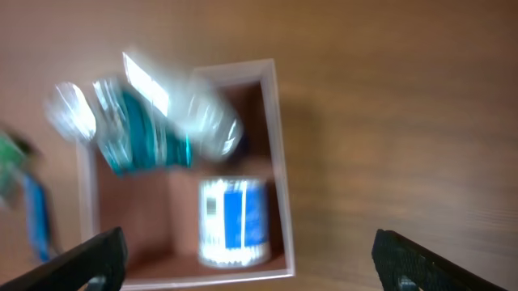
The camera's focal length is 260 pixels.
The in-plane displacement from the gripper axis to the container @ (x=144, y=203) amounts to 144 mm to the left and 135 mm down.
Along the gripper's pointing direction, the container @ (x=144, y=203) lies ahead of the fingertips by 200 mm.
